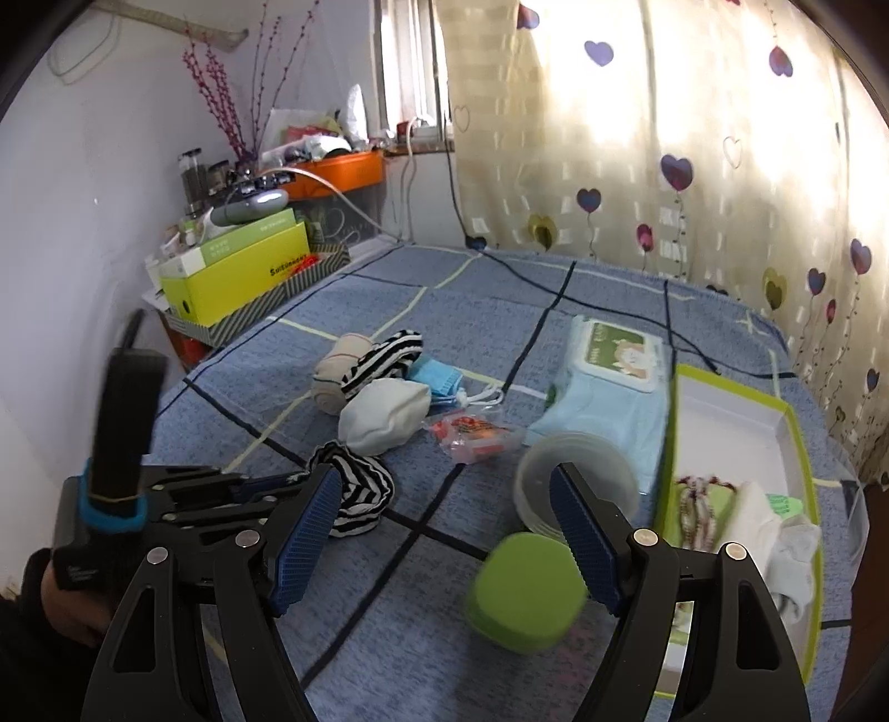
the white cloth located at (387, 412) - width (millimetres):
46
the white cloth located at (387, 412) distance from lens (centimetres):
22.5
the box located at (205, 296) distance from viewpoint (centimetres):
43.4
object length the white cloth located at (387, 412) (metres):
0.065
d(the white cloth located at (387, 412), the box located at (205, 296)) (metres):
0.425
